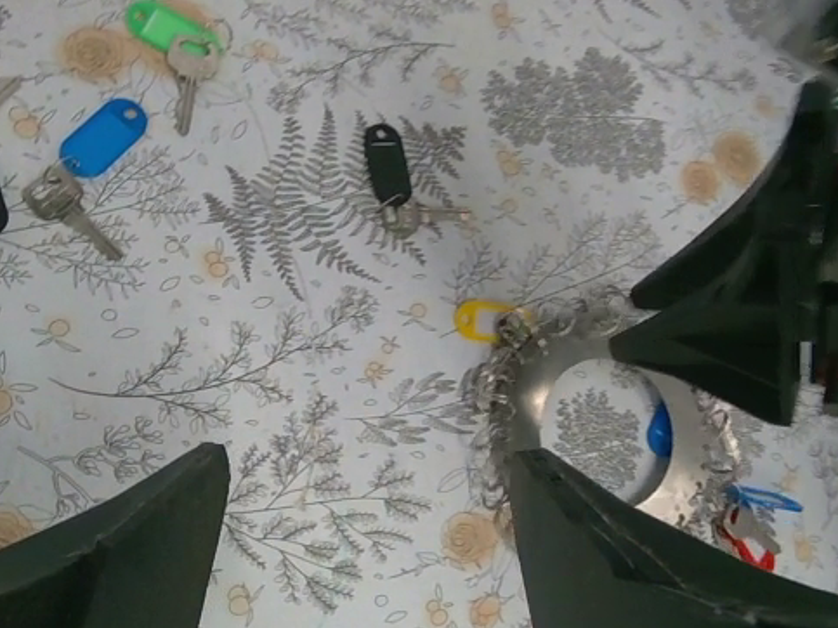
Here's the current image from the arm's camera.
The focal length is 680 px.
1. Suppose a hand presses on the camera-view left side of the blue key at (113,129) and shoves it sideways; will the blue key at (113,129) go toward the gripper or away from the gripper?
toward the gripper
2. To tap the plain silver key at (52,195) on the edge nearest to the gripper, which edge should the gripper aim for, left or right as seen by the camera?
right
